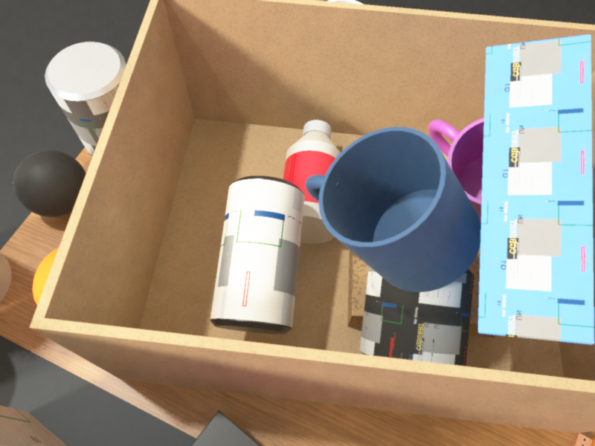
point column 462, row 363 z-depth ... 36.8cm
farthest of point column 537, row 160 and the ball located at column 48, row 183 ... The ball located at column 48, row 183
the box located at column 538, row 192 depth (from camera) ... 28.0cm
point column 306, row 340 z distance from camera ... 44.7cm
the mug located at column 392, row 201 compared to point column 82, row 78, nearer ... The mug located at column 392, row 201
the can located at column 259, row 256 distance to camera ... 37.5cm
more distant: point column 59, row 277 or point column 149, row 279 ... Point column 149, row 279
